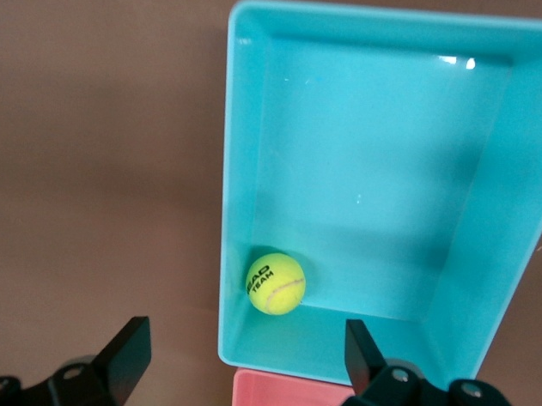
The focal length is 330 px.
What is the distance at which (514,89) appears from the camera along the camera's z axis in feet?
0.937

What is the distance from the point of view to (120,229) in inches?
16.10

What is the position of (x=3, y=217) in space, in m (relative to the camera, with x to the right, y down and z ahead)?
(-0.345, 0.019, 0.427)

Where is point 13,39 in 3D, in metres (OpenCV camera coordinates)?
(-0.264, -0.168, 0.341)

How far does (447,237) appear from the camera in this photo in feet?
1.161

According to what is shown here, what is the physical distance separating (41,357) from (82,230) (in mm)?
262

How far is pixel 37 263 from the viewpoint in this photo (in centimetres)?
44.8

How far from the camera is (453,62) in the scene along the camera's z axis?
294 millimetres

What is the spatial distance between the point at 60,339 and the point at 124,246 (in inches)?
8.52

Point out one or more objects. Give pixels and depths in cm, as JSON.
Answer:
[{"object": "ball", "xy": [274, 283], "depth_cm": 34.6}]

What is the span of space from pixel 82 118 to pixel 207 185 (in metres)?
0.155

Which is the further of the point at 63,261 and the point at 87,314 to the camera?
the point at 87,314

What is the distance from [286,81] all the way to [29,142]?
304mm

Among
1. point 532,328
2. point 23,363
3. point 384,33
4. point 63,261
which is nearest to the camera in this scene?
point 384,33

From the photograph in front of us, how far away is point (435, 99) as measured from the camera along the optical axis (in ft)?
1.008

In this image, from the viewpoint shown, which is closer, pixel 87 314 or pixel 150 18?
pixel 150 18

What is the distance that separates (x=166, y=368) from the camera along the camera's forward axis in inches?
19.24

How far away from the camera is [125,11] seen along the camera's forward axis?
1.038 feet
